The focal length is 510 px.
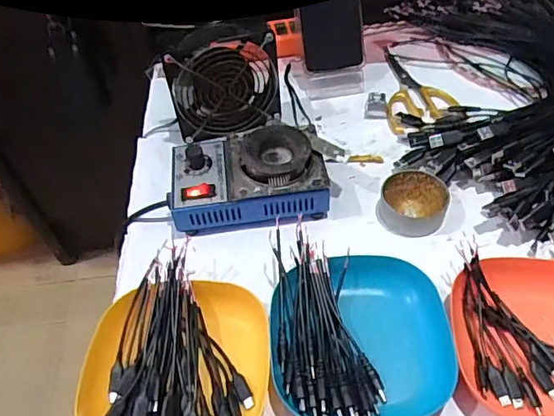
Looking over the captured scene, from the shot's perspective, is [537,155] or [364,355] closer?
[364,355]

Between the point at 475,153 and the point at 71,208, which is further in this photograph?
the point at 71,208

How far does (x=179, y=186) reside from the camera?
49.4 cm

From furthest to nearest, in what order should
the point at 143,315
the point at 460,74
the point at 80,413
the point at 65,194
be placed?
1. the point at 65,194
2. the point at 460,74
3. the point at 143,315
4. the point at 80,413

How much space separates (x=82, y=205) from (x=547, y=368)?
85.6cm

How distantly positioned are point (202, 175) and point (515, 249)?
0.999ft

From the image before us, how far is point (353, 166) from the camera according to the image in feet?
1.788

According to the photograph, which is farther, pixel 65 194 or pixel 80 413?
pixel 65 194

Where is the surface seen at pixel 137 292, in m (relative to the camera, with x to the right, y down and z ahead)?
(-0.115, 0.070, 0.421)

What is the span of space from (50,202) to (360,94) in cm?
67.8

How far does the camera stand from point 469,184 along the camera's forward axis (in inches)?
20.27

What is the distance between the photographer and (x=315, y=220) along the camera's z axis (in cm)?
49.9

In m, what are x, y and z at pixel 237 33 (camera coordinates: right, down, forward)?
(-0.042, -0.186, 0.541)

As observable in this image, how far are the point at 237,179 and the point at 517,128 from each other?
28.2 centimetres

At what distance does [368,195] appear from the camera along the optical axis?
520 mm

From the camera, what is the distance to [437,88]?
62.0cm

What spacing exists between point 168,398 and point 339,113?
376mm

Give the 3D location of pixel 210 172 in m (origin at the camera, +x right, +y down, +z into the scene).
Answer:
(-0.065, -0.035, 0.498)

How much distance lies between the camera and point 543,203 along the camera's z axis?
45.0cm

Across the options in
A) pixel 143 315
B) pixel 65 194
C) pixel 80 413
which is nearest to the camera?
pixel 80 413

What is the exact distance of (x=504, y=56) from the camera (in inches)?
25.27

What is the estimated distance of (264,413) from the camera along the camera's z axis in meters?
0.377

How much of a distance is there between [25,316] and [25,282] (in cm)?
8.3
